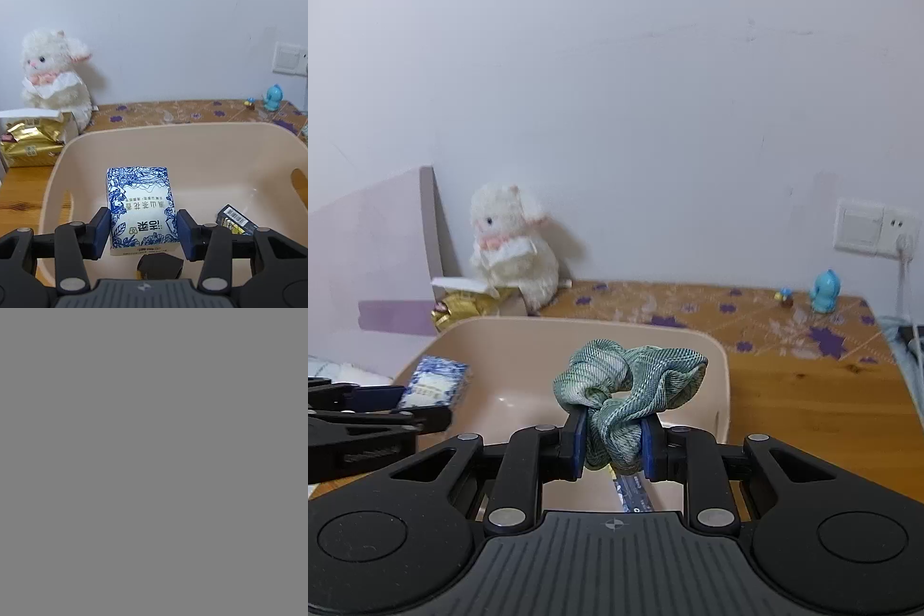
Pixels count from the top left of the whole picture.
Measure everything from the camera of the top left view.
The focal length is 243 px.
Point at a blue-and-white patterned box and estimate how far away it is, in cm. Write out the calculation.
Pixel: (140, 207)
Edges: (138, 166), (145, 253)
Apparent size = √((145 − 138)² + (253 − 166)²) = 87 px
Physical size ≈ 6.1 cm
Distance from the camera = focal length × physical size / apparent size = 243 × 6.1 / 87 = 17.0 cm
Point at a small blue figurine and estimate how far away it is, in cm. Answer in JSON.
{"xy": [273, 97], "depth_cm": 56.1}
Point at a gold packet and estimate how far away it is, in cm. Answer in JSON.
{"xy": [30, 141], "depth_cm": 40.6}
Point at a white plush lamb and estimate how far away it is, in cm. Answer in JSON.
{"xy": [52, 77], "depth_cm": 44.4}
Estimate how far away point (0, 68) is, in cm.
51.8
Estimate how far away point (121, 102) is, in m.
0.620
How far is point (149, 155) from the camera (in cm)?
31.7
